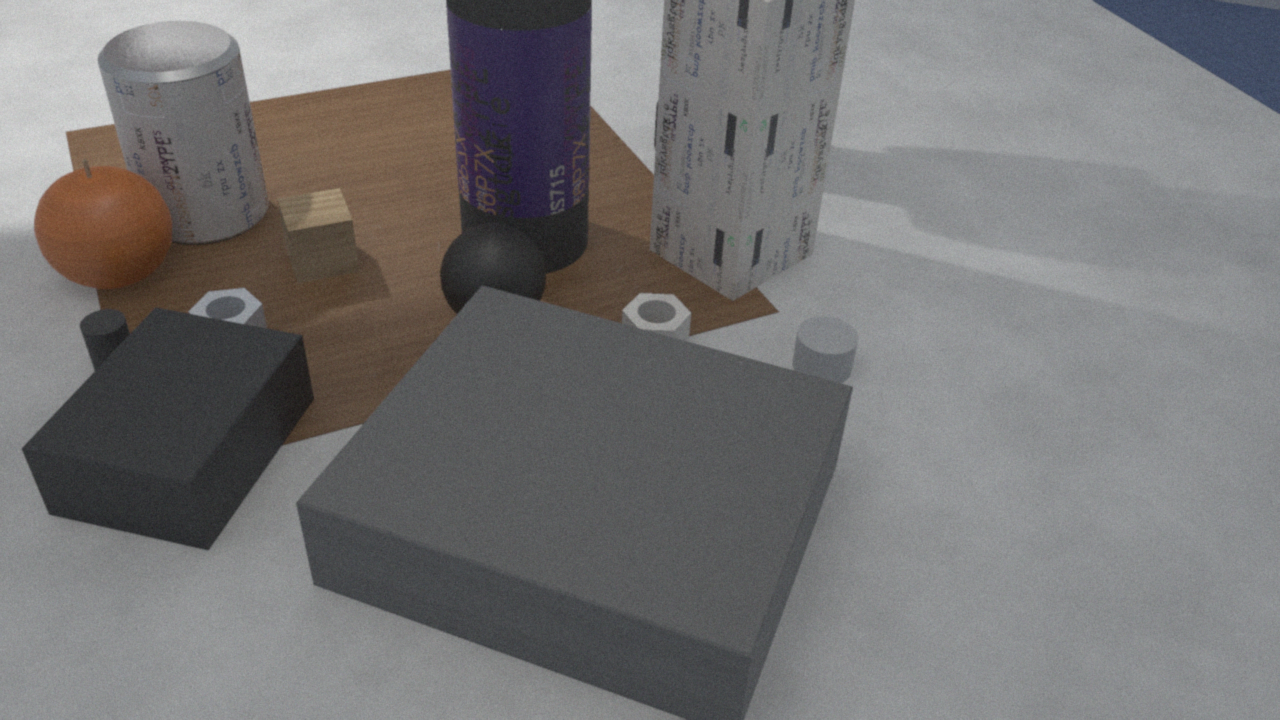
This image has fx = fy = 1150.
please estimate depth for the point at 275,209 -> 28.0in
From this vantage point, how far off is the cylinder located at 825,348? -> 23.4in
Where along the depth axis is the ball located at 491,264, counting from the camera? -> 23.3in
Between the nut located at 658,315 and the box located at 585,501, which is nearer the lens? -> The box
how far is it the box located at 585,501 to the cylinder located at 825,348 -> 7.4in
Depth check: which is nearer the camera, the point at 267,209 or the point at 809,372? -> The point at 809,372
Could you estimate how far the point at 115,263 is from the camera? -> 24.1in
